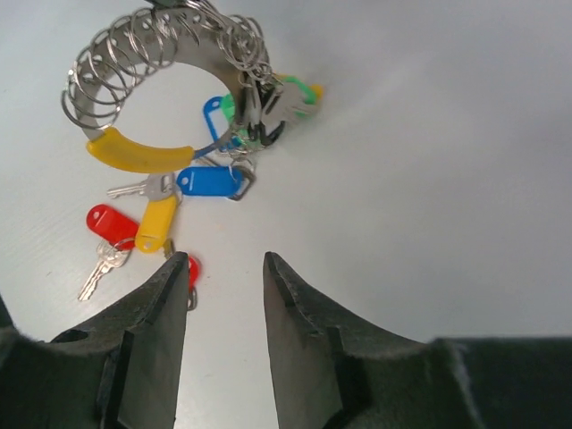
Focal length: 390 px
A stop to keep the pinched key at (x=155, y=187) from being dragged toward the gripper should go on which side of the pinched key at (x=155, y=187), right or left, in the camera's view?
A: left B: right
B
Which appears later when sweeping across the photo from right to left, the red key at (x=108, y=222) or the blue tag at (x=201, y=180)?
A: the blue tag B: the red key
B
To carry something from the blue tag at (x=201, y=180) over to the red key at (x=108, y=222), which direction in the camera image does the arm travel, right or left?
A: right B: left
B
